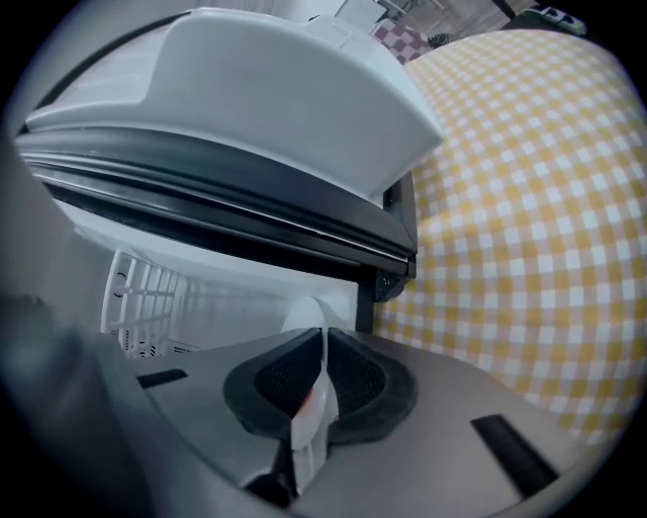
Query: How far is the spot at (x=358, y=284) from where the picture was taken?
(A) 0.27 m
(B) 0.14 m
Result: B
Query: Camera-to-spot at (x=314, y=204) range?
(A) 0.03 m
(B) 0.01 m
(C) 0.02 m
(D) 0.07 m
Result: D
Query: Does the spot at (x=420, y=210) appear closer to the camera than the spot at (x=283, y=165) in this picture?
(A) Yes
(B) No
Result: B
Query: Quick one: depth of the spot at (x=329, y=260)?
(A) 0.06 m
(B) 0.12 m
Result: B
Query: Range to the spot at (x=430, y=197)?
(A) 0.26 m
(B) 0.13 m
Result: B
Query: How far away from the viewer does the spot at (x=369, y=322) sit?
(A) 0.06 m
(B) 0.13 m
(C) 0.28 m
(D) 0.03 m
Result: B
